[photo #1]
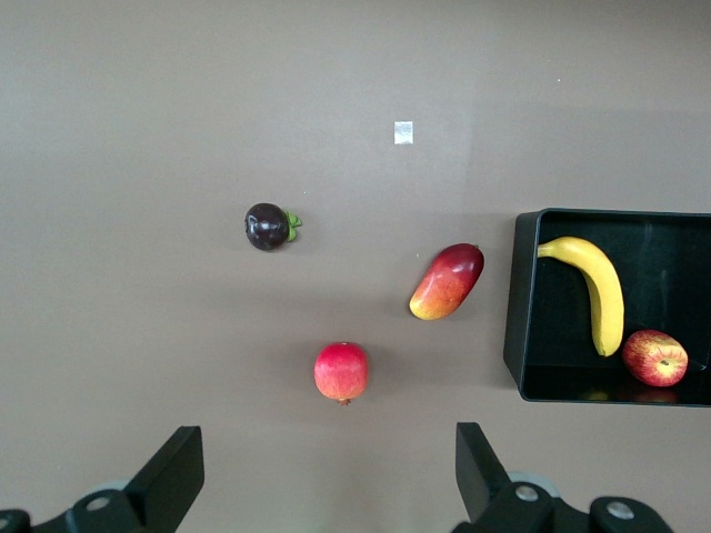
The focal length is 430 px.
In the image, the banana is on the right.
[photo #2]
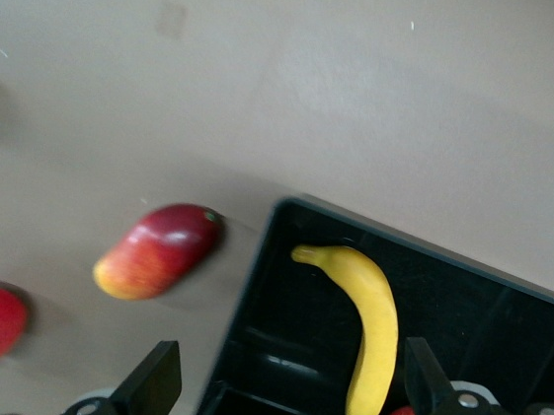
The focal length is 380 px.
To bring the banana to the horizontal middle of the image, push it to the left.
